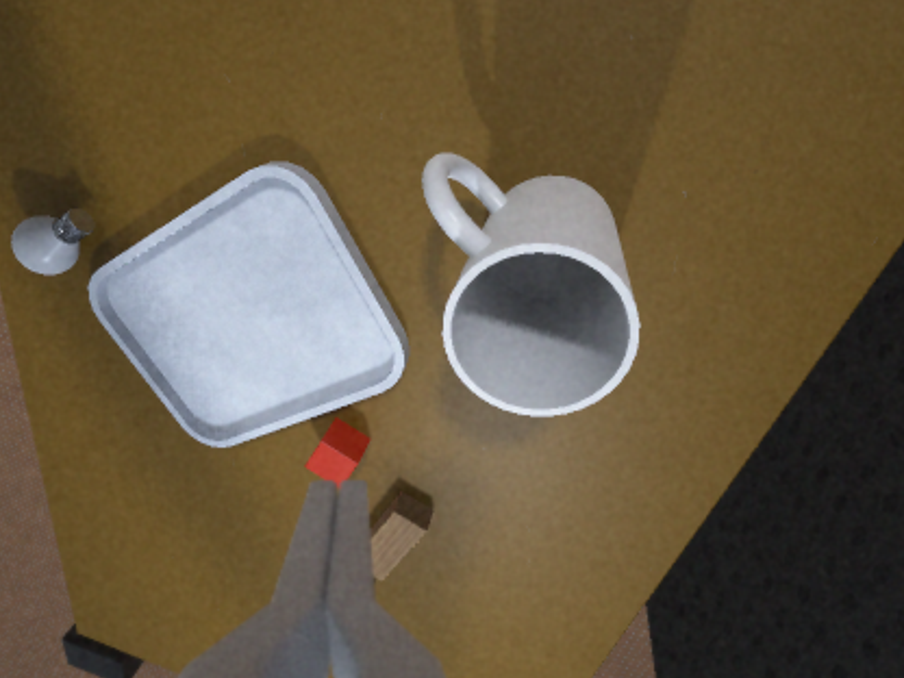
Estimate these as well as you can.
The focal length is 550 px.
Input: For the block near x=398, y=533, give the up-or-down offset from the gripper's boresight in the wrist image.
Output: down: 8.4 inches
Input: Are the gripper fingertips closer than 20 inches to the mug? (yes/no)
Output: yes
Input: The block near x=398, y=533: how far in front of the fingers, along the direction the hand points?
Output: 8.8 inches
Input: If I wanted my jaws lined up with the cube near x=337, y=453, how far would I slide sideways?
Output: left: 1.1 inches
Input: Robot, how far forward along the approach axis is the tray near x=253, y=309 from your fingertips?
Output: 10.2 inches
